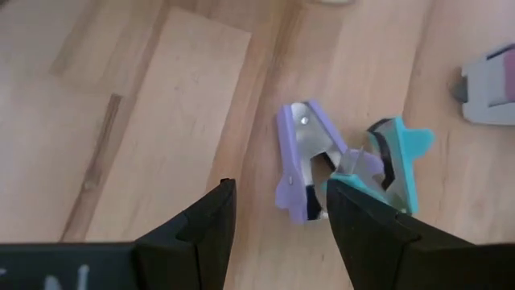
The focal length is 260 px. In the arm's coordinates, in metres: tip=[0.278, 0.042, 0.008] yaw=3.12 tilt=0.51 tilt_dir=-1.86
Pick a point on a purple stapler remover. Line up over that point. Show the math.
Purple stapler remover: at (310, 138)
Going straight down, the gripper lands at: (275, 191)
Gap right in the image ≈ 0.014 m
Gap up in the image ≈ 0.025 m
Image right, in the arm's axes = (cos(yaw), sin(yaw)) = (cos(3.12), sin(3.12)) = (-1.000, 0.022)
Image up, in the arm's axes = (-sin(yaw), cos(yaw)) = (-0.022, -1.000)
Move = gap right × image right + gap up × image up = 0.014 × (-1.000, 0.022) + 0.025 × (-0.022, -1.000) = (-0.015, -0.025) m
Goal = tip + move = (0.278, 0.042) + (-0.015, -0.025) = (0.263, 0.017) m
Distance to move = √((-0.015)² + (-0.025)²) = 0.029 m
Already lined up (within 0.02 m)? 0.029 ≥ 0.02, so no
